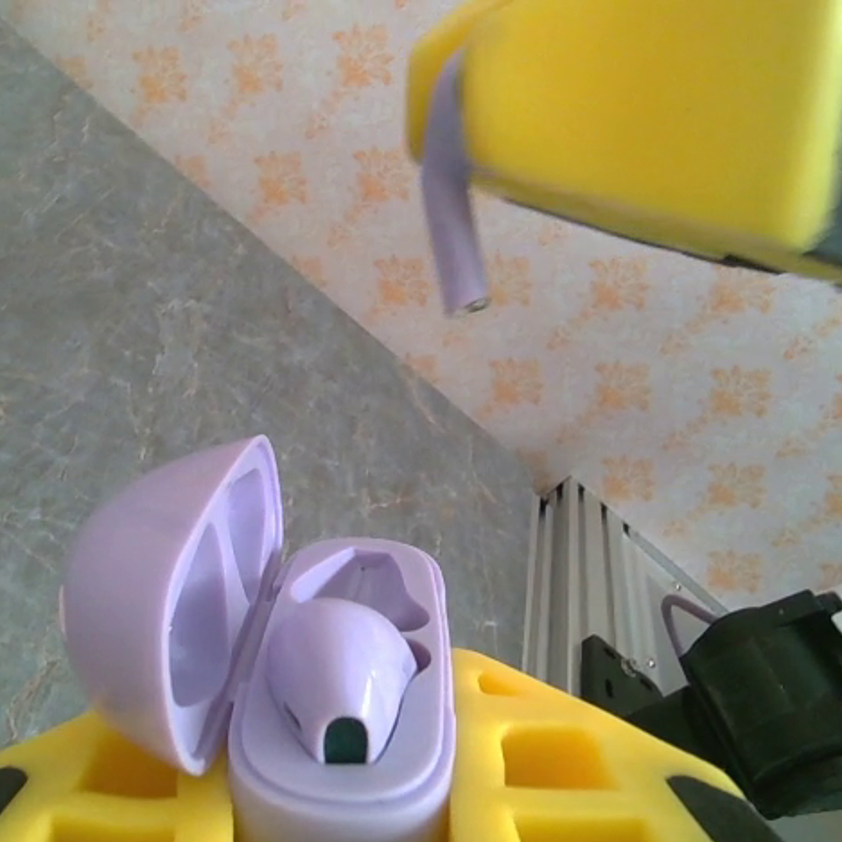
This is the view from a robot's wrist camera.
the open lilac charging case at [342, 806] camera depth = 5.4 centimeters
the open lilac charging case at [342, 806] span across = 4.0 centimeters
